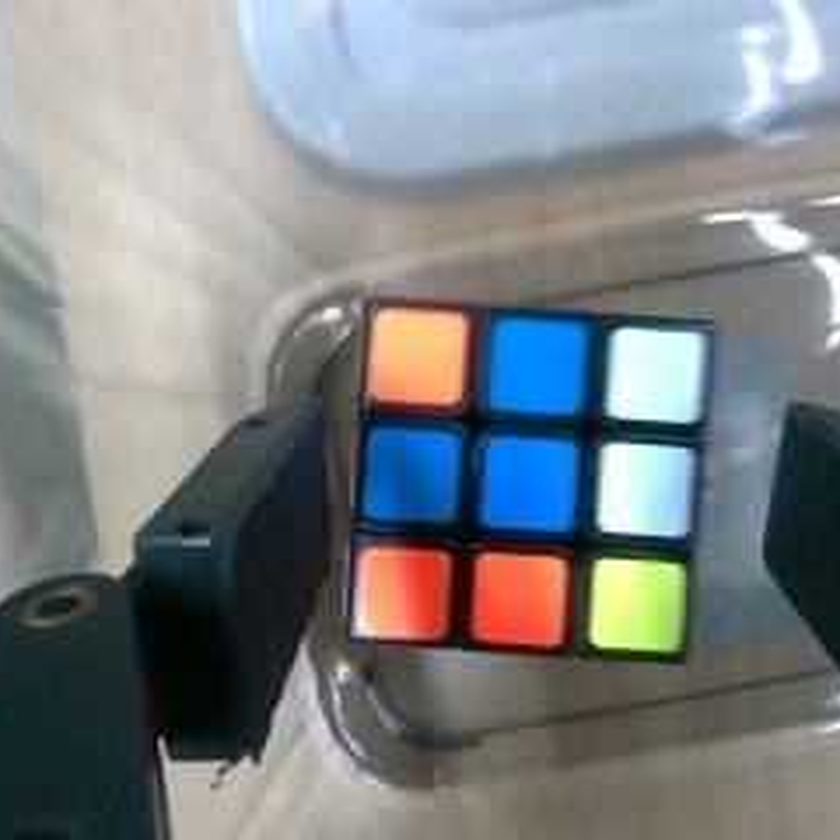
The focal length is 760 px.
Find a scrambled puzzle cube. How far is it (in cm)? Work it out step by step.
Position in the image: (530, 428)
Edges: (515, 649), (539, 313)
Size in the image = √((539 − 515)² + (649 − 313)²) = 337 px
Real size ≈ 4.5 cm
Distance = focal length × real size ÷ size in the image = 760 × 4.5 ÷ 337 = 10.1 cm
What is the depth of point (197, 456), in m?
0.181
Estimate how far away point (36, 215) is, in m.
0.179
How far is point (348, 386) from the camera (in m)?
0.178
